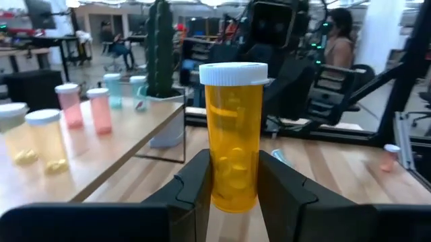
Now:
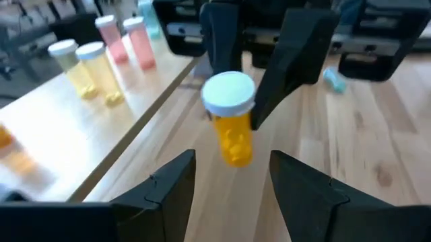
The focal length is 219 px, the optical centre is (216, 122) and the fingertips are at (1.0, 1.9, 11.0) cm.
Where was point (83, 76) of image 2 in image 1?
[25, 140]
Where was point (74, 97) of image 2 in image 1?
[6, 161]
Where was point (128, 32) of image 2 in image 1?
[90, 99]
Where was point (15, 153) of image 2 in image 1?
out of view
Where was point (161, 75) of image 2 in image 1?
[117, 143]
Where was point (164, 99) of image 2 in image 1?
[118, 167]
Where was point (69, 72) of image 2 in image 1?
[8, 132]
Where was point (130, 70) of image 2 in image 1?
[83, 136]
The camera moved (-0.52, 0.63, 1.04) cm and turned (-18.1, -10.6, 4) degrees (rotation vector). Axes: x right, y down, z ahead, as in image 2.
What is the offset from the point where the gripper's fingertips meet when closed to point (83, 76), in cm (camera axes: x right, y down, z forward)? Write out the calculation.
In image 1: (25, 140)
Lens distortion: small
With the camera's turn undone = (25, 140) rotated by (18.1, 10.6, -4) degrees = (84, 83)
Parallax in y = 83 - 76 = 7 px, too small to triangulate
Estimated depth: about 25.2 cm
Right of the camera: about -15.5 cm
Down from the camera: about -5.3 cm
From the fingertips = (right, down, depth) - fingertips = (-15.5, -5.3, 25.2) - (1.0, 1.9, 11.0) = (-16.5, -7.2, 14.2) cm
Between the fingers? no
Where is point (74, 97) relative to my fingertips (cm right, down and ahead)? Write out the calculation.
In image 1: (6, 161)
Lens distortion: small
With the camera's turn undone = (6, 161) rotated by (18.1, 10.6, -4) degrees = (75, 102)
Parallax in y = 102 - 97 = 5 px, too small to triangulate
Estimated depth: about 26.3 cm
Right of the camera: about -17.3 cm
Down from the camera: about -3.0 cm
From the fingertips = (right, down, depth) - fingertips = (-17.3, -3.0, 26.3) - (1.0, 1.9, 11.0) = (-18.3, -4.9, 15.3) cm
Between the fingers? no
